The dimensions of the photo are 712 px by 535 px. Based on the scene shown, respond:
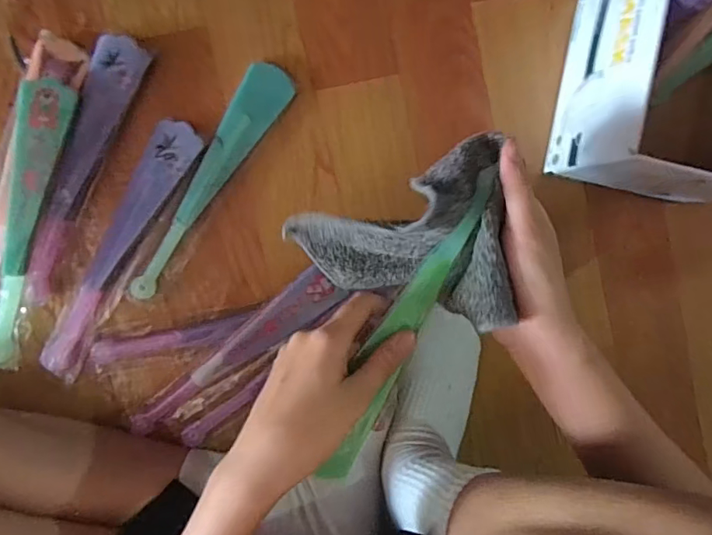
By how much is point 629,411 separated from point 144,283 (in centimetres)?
38.6

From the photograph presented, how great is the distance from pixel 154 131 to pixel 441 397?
346 mm

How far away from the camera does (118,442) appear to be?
430 millimetres

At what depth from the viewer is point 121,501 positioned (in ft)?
1.31

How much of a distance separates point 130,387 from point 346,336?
256 millimetres

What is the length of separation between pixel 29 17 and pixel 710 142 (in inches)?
24.56

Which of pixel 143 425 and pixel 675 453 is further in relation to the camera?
pixel 143 425

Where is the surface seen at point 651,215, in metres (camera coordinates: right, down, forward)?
(0.305, -0.053, 0.513)

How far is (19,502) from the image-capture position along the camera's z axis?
365 millimetres

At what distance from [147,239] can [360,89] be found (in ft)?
0.77

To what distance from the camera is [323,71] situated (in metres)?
0.45

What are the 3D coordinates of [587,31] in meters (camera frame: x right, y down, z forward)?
(0.213, -0.217, 0.458)

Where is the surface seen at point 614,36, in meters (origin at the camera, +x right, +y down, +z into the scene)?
(0.216, -0.194, 0.416)

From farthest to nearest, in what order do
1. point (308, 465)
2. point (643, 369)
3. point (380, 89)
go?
point (643, 369)
point (380, 89)
point (308, 465)

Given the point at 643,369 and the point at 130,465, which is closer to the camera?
the point at 130,465

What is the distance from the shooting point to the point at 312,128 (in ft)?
1.50

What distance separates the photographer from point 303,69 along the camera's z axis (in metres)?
0.45

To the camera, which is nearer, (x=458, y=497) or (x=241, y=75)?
(x=458, y=497)

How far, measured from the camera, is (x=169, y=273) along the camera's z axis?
0.44 m

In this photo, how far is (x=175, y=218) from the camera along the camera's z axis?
17.28 inches

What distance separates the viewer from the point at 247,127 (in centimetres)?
44.1

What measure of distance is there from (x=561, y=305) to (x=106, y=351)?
37.0cm

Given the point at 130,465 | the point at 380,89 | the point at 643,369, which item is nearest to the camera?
the point at 130,465
